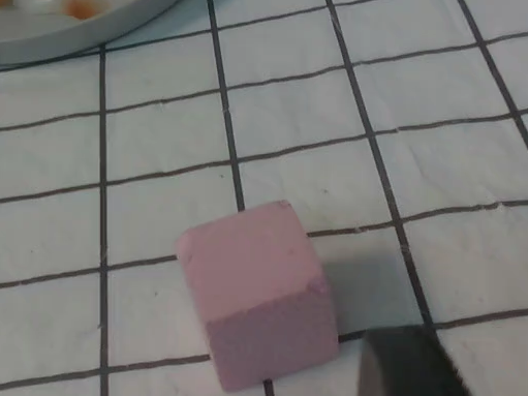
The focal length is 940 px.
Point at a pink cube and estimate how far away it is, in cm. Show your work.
Pixel: (259, 294)
Endpoints: (234, 214), (288, 375)
Apparent size = √((288 − 234)² + (375 − 214)²) = 170 px
True size ≈ 4.8 cm
Depth = focal length × true size / apparent size = 940 × 4.8 / 170 = 26.5 cm
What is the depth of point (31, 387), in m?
0.28
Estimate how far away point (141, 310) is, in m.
0.29
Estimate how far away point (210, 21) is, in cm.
39.1
